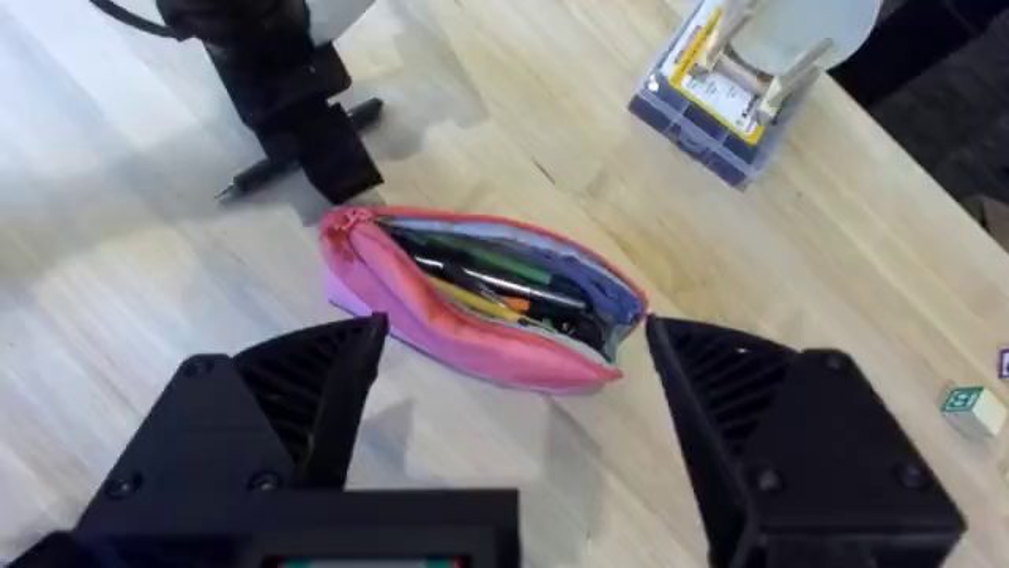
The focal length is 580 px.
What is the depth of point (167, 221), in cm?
41.3
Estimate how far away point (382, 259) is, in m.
0.354
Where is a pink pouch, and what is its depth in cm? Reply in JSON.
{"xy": [527, 357], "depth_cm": 36.8}
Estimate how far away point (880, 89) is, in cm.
134.2
